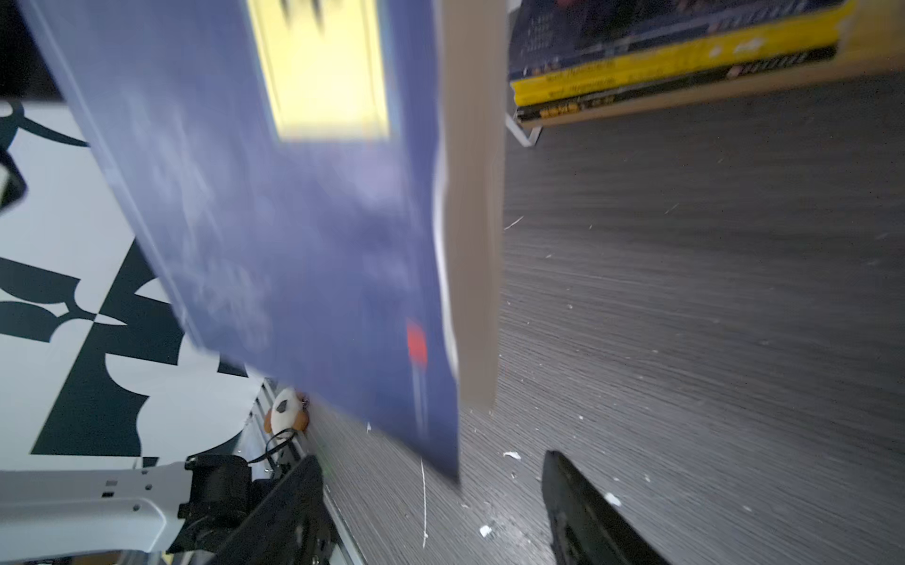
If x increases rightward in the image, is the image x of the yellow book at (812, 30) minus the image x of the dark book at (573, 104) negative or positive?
positive
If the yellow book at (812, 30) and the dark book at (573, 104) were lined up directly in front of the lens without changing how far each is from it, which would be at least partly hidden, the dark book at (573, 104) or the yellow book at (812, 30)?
the dark book
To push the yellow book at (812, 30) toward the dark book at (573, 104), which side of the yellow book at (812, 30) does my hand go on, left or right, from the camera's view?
right
